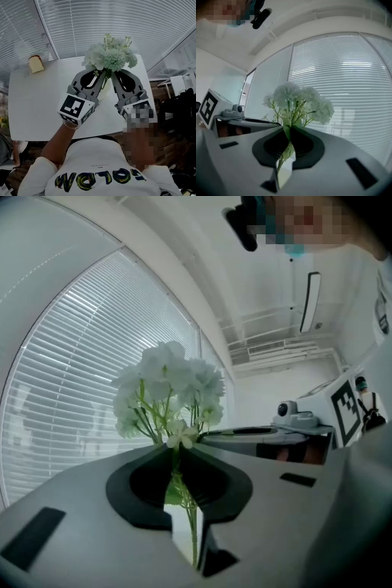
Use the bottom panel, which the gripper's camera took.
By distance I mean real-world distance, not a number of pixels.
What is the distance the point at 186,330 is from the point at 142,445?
0.973 m

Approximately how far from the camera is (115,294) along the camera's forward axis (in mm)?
365

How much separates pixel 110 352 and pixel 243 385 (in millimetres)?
3401

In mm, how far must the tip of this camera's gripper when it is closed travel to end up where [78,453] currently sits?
368

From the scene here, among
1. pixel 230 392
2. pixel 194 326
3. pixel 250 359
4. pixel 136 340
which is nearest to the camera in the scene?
pixel 136 340

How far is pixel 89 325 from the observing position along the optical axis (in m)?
0.273

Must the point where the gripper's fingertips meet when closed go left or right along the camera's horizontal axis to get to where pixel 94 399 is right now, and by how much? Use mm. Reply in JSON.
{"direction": "left", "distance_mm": 316}

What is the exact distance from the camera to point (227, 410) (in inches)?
74.73

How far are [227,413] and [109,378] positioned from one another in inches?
69.47

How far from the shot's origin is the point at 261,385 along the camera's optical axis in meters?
3.091

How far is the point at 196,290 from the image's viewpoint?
5.131 feet

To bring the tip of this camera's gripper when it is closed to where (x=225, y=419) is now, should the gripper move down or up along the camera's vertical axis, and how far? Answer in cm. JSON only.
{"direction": "down", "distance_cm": 36.5}

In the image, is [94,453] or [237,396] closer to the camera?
[94,453]

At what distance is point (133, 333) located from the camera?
1.505 ft

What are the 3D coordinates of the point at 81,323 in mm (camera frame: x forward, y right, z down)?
(246, -390, -246)

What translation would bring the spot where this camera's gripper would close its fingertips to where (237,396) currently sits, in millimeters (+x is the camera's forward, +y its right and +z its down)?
(3147, 1175, 89)

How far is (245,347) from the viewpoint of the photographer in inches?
118.72

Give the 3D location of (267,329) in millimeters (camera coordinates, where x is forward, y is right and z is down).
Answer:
(2480, 1786, -1522)

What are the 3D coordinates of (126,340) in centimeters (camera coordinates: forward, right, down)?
(42.6, -30.1, -23.3)

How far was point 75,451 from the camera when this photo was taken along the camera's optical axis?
20.4cm

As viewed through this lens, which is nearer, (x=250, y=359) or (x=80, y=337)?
(x=80, y=337)

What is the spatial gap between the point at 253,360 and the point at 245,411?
1.361 m

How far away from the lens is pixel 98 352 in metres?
0.310

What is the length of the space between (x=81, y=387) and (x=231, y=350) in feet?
11.562

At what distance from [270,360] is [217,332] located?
152.3 cm

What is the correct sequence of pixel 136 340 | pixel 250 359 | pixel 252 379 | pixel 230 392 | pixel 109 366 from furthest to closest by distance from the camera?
1. pixel 252 379
2. pixel 250 359
3. pixel 230 392
4. pixel 136 340
5. pixel 109 366

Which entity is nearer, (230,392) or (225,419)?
(225,419)
